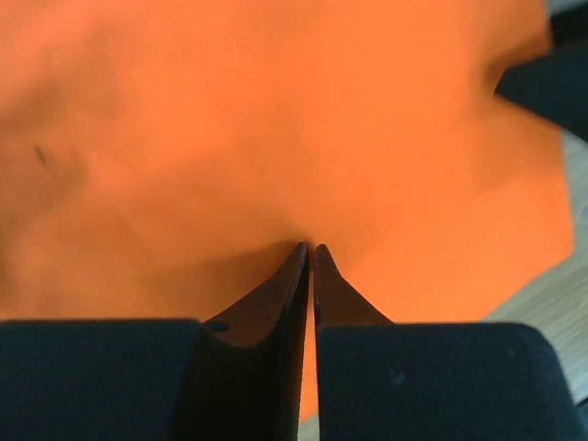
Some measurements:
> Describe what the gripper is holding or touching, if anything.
The gripper's fingertips are at a soft-looking orange item that resembles cloth, and they seem to be pinching or touching it.
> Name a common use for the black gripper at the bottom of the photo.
grasping and picking things up
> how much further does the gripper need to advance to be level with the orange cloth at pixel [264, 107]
0.024 m
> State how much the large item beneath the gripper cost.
I can't tell its price from a photo.
